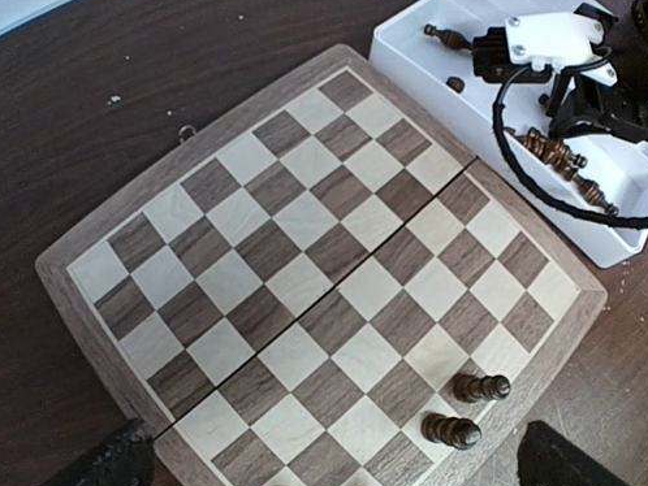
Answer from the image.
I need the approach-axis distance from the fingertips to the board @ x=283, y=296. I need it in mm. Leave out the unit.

151

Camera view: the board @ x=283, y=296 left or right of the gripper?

left

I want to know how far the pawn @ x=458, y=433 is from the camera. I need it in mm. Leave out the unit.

186

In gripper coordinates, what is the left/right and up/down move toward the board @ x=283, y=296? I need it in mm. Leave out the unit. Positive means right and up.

[-32, -57]

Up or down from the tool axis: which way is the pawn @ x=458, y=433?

down

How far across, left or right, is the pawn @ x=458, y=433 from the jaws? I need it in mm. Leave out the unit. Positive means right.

58

